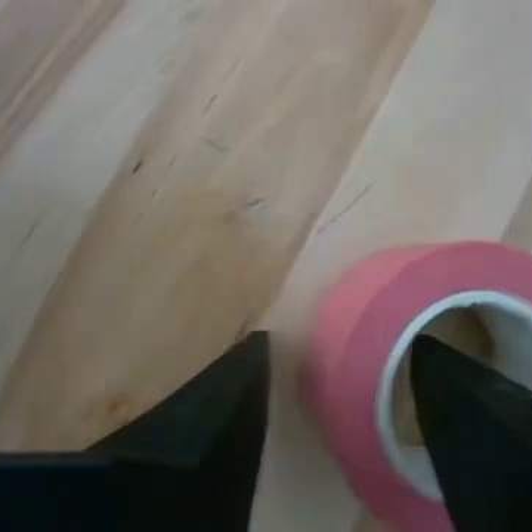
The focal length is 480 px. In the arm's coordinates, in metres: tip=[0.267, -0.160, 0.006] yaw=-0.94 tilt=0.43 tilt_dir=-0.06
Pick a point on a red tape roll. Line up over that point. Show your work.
Red tape roll: pixel (356, 350)
Going straight down, the gripper lands at: (343, 356)
Error right in the picture ≈ -0.002 m
Error up in the picture ≈ 0.004 m
Picture right, in the arm's axes = (cos(yaw), sin(yaw)) = (cos(-0.94), sin(-0.94)) = (0.590, -0.808)
Picture up, in the arm's axes = (-sin(yaw), cos(yaw)) = (0.808, 0.590)
Move = error right × picture right + error up × picture up = -0.002 × (0.590, -0.808) + 0.004 × (0.808, 0.590) = (0.002, 0.004) m
Target = tip + move = (0.267, -0.160) + (0.002, 0.004) = (0.269, -0.156) m
Distance to move = √(0.002² + 0.004²) = 0.004 m
Lined up before moving (within 0.02 m)? 0.004 < 0.02, so yes
